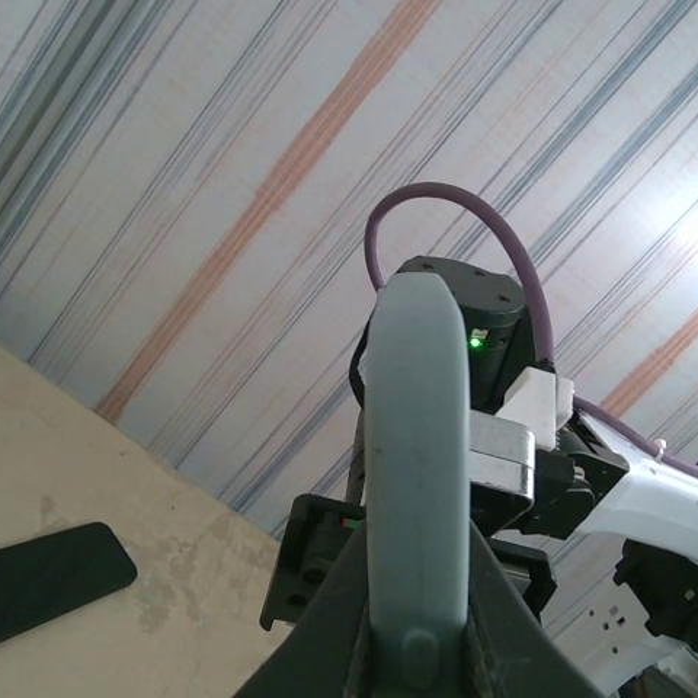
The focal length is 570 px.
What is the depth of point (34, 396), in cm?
65.3
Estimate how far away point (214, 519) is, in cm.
70.4
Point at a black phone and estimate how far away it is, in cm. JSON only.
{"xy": [10, 589], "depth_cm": 45.9}
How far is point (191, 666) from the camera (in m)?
0.53
